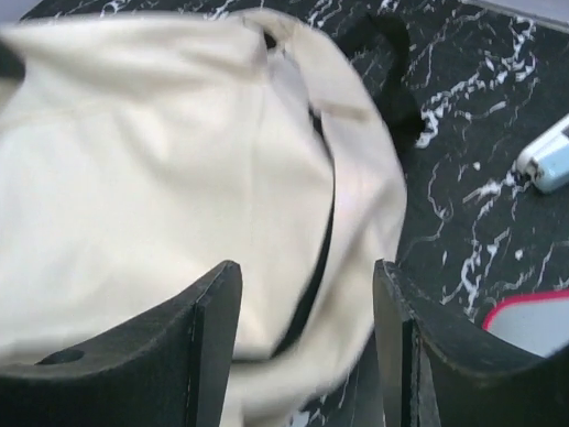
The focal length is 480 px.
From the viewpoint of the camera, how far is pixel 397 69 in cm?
49.0

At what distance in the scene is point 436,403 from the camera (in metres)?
0.063

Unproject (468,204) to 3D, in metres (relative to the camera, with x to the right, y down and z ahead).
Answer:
(0.159, -0.008, 0.401)

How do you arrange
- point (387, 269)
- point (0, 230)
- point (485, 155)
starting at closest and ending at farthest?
point (387, 269) < point (0, 230) < point (485, 155)

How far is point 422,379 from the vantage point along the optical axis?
0.073 meters

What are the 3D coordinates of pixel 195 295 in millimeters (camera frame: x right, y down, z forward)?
(-20, 19, 112)

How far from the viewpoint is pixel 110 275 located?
268 mm

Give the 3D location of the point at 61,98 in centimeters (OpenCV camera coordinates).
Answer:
(-13.1, -6.8, 29.5)

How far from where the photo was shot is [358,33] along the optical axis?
527mm

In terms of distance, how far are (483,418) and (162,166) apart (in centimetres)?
26.0

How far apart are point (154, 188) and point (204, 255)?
0.166 ft

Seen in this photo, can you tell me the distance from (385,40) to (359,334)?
0.381 metres

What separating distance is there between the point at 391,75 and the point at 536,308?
0.293 metres

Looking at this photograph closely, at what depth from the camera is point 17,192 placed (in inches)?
11.00

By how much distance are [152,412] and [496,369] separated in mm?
50

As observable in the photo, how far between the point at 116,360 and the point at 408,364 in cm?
4.9

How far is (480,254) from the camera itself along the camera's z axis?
1.237 ft

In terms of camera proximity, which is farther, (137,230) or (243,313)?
(137,230)

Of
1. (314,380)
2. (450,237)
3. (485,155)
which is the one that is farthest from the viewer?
(485,155)

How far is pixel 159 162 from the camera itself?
288mm

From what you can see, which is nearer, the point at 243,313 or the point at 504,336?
the point at 243,313

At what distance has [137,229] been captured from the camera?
279mm
